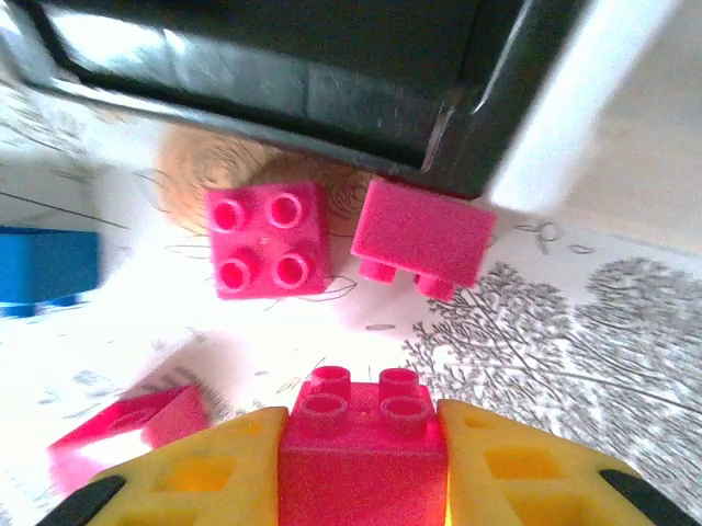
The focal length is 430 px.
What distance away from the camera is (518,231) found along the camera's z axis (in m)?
0.132

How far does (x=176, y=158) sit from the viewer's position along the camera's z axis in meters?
0.138

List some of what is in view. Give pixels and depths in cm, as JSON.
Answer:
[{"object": "pink lego", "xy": [362, 466], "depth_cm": 7.3}, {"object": "table", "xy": [614, 362], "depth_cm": 13.4}, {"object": "black tray", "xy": [274, 77], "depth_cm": 9.3}]

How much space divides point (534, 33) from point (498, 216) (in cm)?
6.9

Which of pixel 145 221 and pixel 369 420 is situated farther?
pixel 145 221

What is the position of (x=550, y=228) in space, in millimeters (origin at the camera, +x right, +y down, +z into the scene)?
(60, -11, 132)

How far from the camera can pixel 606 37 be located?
0.067 m

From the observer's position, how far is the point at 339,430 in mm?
77

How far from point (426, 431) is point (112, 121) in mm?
134

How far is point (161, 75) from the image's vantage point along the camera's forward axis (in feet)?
0.323

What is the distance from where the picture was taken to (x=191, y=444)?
7.3 cm

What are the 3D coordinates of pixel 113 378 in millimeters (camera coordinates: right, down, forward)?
(-83, 40, 147)

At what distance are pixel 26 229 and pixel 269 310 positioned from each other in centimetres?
8.1

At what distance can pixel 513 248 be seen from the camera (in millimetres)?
133

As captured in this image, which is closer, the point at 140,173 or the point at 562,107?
the point at 562,107

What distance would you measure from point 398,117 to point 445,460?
0.068 m

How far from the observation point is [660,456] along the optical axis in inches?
5.35
